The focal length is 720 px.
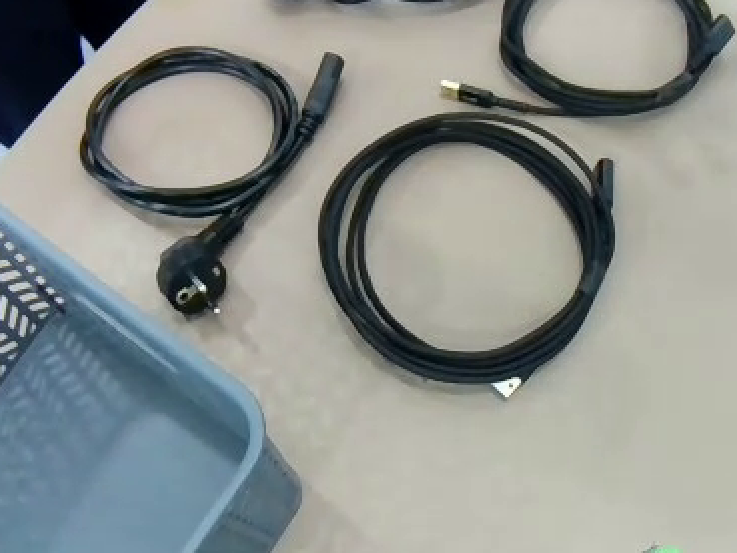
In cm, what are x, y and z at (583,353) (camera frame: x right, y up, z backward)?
(11.9, -4.1, -38.5)

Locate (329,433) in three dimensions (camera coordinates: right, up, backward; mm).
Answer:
(-22, -84, -381)

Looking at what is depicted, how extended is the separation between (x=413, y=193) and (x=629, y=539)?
0.24m

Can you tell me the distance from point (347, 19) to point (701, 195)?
0.28 metres

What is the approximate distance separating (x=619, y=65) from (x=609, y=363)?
0.724 ft

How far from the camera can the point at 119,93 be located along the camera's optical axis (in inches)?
19.54

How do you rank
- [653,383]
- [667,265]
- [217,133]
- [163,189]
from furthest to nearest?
[217,133] → [163,189] → [667,265] → [653,383]

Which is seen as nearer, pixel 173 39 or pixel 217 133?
pixel 217 133

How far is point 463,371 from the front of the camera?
37.4cm

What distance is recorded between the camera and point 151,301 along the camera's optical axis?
1.406ft

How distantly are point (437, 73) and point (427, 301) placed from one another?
169 millimetres

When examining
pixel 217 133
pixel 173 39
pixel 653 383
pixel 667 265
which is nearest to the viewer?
pixel 653 383

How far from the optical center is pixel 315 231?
435mm

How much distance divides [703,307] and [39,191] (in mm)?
443

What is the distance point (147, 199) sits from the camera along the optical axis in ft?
1.46

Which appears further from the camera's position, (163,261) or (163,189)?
(163,189)

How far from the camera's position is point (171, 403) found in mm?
399

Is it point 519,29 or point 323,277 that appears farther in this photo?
point 519,29

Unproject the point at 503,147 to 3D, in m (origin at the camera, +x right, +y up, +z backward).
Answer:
(0.082, 0.082, -0.440)

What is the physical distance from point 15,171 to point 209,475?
0.28 metres

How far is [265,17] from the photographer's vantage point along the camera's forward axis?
0.52m

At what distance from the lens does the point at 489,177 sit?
1.443ft

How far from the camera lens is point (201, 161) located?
46.9 centimetres
